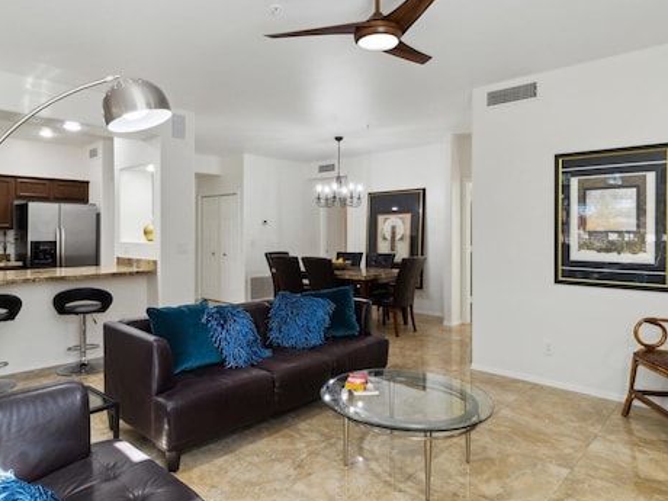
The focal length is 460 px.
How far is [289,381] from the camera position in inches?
117

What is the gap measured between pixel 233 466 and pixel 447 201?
474 cm

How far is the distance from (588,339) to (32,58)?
489 centimetres

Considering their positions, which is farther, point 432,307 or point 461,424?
point 432,307

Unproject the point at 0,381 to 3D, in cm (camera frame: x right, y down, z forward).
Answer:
(-280, 110, 366)

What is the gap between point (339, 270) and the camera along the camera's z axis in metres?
6.22

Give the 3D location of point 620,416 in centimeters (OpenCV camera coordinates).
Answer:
(200, 116, 340)

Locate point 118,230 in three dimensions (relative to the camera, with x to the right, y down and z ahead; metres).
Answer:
(-2.60, -0.25, 5.28)

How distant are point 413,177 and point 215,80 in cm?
394

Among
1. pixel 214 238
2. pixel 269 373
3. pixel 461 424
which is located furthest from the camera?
pixel 214 238

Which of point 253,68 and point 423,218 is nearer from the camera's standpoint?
point 253,68

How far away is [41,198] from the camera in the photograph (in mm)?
6083

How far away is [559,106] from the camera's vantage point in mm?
3900

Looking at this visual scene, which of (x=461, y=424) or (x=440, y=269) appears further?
(x=440, y=269)

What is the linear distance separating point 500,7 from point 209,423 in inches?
118

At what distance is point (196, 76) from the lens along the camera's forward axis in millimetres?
3789

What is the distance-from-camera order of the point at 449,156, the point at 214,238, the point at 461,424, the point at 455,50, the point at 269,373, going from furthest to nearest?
1. the point at 214,238
2. the point at 449,156
3. the point at 455,50
4. the point at 269,373
5. the point at 461,424

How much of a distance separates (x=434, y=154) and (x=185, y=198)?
3.83 meters

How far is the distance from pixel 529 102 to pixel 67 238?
566 centimetres

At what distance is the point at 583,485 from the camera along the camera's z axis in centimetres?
247

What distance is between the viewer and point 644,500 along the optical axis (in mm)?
2357

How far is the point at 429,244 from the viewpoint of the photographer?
22.9ft

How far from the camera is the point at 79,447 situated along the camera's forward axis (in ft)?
5.74
